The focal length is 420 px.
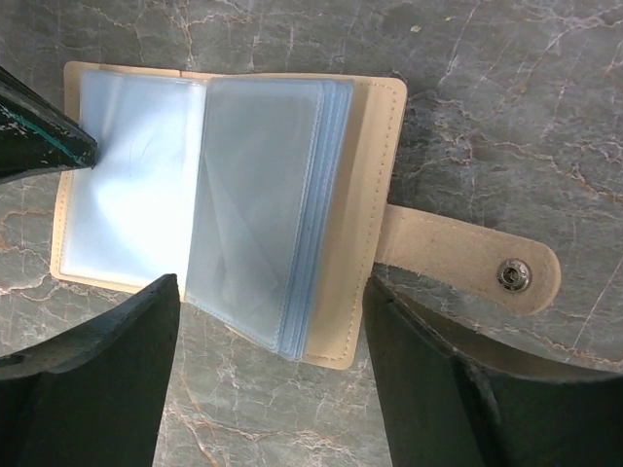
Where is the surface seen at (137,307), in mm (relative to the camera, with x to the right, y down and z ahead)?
(-45, 19, 105)

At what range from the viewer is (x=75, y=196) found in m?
0.188

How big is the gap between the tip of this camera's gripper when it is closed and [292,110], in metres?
0.062

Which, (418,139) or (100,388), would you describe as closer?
(100,388)

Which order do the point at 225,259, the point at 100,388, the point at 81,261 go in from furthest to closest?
the point at 81,261 > the point at 225,259 > the point at 100,388

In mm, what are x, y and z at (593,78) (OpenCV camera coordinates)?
(98, -54, 156)

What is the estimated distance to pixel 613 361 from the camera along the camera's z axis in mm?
169

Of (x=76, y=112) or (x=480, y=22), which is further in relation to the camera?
(x=76, y=112)

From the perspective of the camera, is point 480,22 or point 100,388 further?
point 480,22

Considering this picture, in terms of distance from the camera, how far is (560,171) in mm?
162

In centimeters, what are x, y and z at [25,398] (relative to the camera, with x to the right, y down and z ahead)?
(-4.0, 2.3, 5.5)

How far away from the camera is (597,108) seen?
15.7 cm

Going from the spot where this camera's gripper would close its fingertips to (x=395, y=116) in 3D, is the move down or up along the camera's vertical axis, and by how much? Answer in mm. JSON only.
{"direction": "up", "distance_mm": 61}

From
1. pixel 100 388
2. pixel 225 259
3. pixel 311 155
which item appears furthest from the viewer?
pixel 225 259

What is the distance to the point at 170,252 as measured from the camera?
0.616ft

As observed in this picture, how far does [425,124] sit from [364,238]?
50 millimetres

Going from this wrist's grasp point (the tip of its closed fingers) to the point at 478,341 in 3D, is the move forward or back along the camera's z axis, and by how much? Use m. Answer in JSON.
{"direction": "back", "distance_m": 0.059}

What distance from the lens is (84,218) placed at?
18.8 centimetres

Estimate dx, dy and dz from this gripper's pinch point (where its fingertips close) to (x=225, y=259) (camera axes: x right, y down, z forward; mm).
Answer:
(-20, -7, 19)

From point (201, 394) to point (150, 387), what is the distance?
10.1 cm

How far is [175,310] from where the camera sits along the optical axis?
5.47 inches

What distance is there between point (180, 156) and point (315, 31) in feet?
0.251

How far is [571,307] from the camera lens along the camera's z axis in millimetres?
169

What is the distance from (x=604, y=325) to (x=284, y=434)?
14.0cm

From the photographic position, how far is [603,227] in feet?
0.533

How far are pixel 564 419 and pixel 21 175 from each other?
19.2 cm

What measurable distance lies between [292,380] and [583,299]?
0.401 feet
